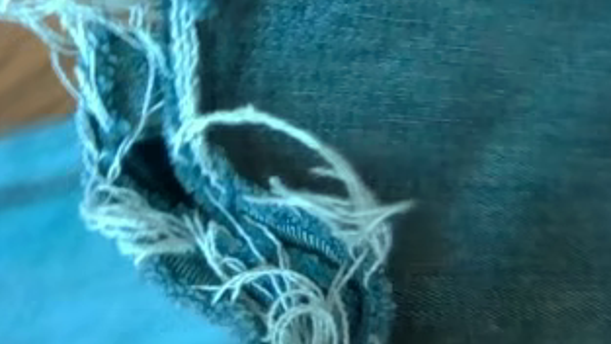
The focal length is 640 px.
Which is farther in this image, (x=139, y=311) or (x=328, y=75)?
(x=139, y=311)

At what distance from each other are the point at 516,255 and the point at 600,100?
0.183 ft

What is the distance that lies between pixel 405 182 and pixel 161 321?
173mm

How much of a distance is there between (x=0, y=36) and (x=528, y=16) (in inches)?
9.49

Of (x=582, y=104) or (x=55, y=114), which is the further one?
(x=55, y=114)

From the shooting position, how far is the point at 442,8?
0.630 feet

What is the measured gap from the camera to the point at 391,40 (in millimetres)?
191

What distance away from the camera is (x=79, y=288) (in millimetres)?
324

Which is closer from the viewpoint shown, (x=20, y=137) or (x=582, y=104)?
(x=582, y=104)

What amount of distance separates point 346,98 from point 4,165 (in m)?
0.22

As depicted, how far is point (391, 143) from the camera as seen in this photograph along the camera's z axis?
0.19m

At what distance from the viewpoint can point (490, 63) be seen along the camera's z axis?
0.20 m

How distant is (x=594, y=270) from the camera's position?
8.26 inches

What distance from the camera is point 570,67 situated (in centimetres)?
19.6

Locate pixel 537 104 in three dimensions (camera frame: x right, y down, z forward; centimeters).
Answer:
(7.3, -2.1, 19.7)

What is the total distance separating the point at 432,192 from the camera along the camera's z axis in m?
0.19

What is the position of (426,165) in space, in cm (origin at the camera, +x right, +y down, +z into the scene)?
(3.7, -0.2, 19.2)

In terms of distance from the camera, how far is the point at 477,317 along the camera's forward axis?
0.668 feet

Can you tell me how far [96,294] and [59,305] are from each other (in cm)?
2.5

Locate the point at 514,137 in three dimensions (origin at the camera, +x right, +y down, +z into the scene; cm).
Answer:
(6.5, -1.1, 19.7)

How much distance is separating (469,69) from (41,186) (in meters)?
0.23
